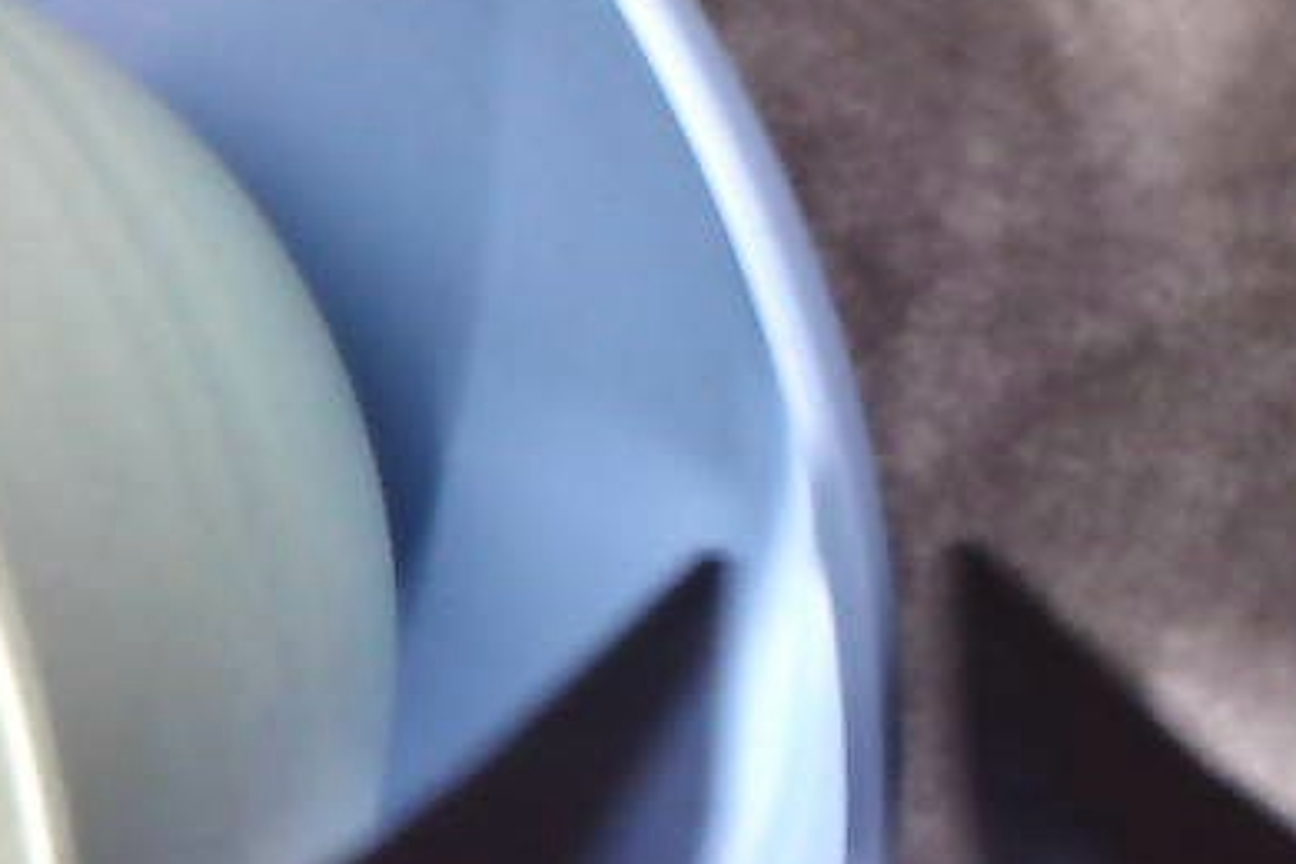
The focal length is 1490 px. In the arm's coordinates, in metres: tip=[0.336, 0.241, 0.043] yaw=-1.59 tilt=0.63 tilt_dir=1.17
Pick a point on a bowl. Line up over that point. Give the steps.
Bowl: pixel (48, 579)
Going straight down, the gripper lands at: (845, 597)
Gap right in the image: about -0.033 m
Gap up in the image: about 0.009 m
Image right, in the arm's axes = (cos(yaw), sin(yaw)) = (cos(-1.59), sin(-1.59)) = (-0.019, -1.000)
Image up, in the arm's axes = (-sin(yaw), cos(yaw)) = (1.000, -0.019)
Move = gap right * image right + gap up * image up = -0.033 * (-0.019, -1.000) + 0.009 * (1.000, -0.019) = (0.010, 0.033) m
Target = tip + move = (0.336, 0.241) + (0.010, 0.033) = (0.346, 0.274) m
Length of the move = sqrt(0.010^2 + 0.033^2) = 0.034 m
Lined up before the move (within 0.02 m)? 0.034 >= 0.02, so no
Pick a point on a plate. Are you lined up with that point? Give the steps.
Plate: pixel (546, 211)
Going straight down, the gripper lands at: (845, 597)
Gap right in the image: about -0.034 m
Gap up in the image: about 0.029 m
Image right, in the arm's axes = (cos(yaw), sin(yaw)) = (cos(-1.59), sin(-1.59)) = (-0.019, -1.000)
Image up, in the arm's axes = (-sin(yaw), cos(yaw)) = (1.000, -0.019)
Move = gap right * image right + gap up * image up = -0.034 * (-0.019, -1.000) + 0.029 * (1.000, -0.019) = (0.030, 0.033) m
Target = tip + move = (0.336, 0.241) + (0.030, 0.033) = (0.366, 0.274) m
Length of the move = sqrt(0.030^2 + 0.033^2) = 0.045 m
Lined up (within 0.02 m)? 0.045 >= 0.02, so no
